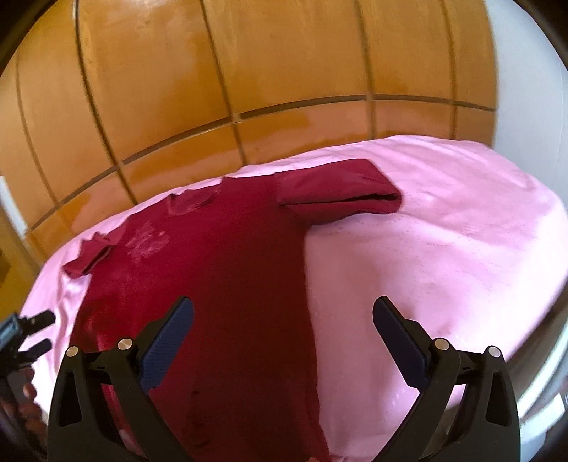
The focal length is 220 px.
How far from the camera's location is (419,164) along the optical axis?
42.6 cm

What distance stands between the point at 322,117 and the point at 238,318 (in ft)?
1.802

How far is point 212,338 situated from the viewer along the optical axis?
203 mm

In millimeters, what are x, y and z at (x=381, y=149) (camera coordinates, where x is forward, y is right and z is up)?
(503, 259, 231)

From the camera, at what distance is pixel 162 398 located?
150 mm

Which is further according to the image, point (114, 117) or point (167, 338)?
point (114, 117)

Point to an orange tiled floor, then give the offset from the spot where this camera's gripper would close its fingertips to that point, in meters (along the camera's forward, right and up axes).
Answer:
(249,71), offset (0.298, -0.086, 0.448)

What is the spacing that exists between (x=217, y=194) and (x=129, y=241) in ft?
0.726

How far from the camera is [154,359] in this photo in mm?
66

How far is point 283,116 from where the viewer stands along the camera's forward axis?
1.721 feet

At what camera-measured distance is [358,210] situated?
31.4 centimetres

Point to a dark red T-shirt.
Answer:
(220, 256)

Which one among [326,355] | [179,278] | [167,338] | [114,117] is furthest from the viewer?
[114,117]

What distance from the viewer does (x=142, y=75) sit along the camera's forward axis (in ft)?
1.187

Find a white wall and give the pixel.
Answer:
[525, 71]

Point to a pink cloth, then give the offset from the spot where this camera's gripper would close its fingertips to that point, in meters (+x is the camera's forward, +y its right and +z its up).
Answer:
(444, 231), offset (0.129, 0.235, 0.045)

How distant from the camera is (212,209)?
389mm

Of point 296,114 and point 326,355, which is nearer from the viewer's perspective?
point 326,355

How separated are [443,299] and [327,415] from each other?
6.72 inches

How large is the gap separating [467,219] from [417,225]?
0.110 metres

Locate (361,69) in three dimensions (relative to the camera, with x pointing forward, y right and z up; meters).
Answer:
(0.446, 0.217, 0.464)
